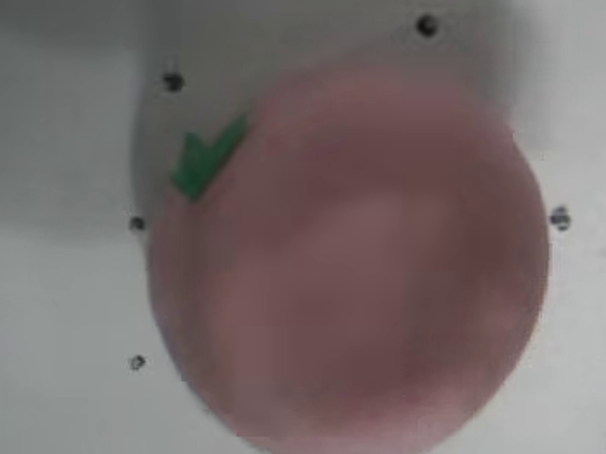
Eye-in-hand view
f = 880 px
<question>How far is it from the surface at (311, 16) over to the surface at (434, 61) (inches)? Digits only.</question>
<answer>1.0</answer>
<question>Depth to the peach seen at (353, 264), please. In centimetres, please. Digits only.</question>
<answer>14.2</answer>
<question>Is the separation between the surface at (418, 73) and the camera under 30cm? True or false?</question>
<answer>True</answer>
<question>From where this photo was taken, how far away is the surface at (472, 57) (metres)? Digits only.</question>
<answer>0.169</answer>
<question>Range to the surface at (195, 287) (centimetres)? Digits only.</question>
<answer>14.4</answer>
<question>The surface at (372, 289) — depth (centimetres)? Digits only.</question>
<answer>14.3</answer>
